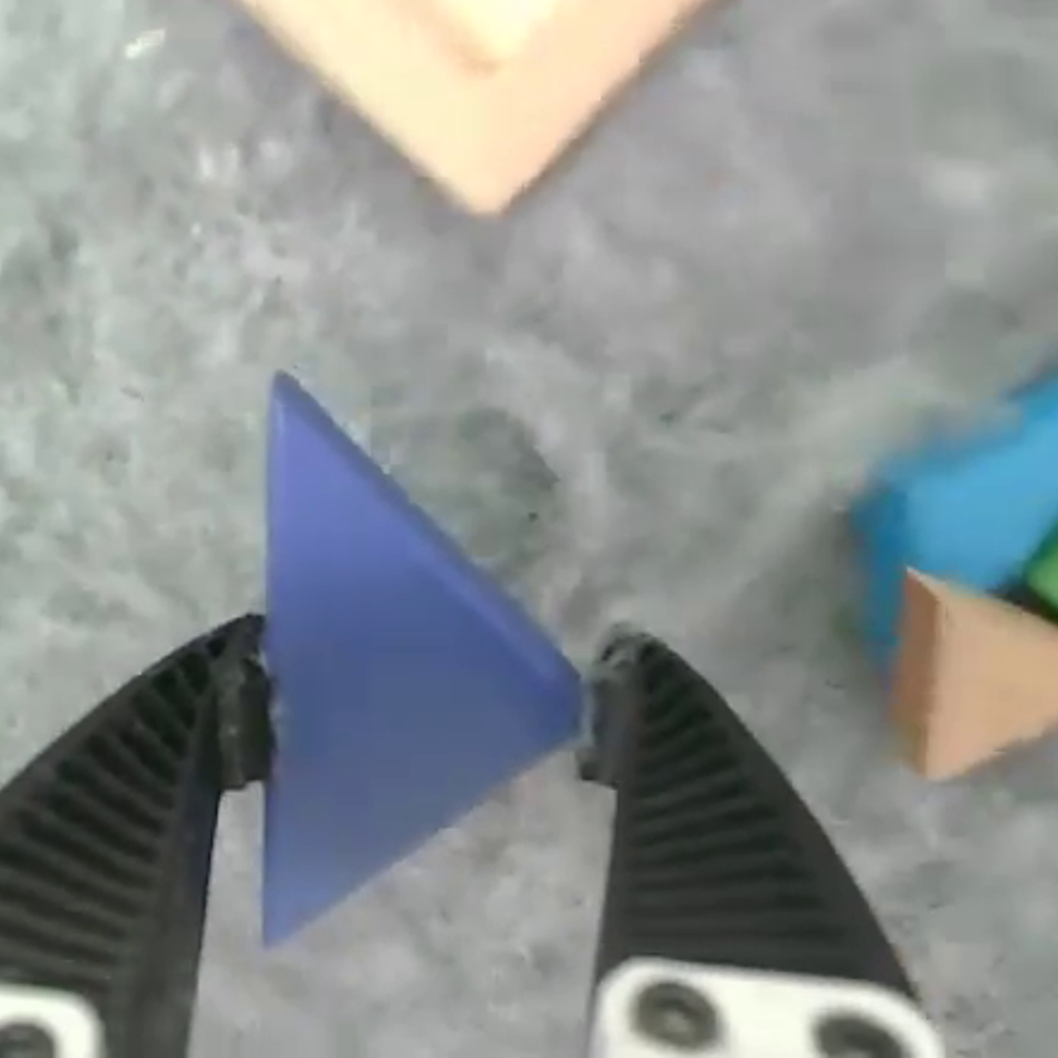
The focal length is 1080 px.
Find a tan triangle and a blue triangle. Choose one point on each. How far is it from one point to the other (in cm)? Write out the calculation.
Tan triangle: at (982, 671), depth: about 13.2 cm
Blue triangle: at (384, 654), depth: about 12.5 cm
Offset across the image: about 7.3 cm
Depth offset = 13.2 - 12.5 = 0.7 cm
Total distance = sqrt(offset across the image^2 + depth offset^2) = sqrt(7.3^2 + 0.7^2) = 7.3 cm
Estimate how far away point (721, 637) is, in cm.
14.6
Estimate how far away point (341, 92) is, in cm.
11.7
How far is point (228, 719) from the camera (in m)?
0.112
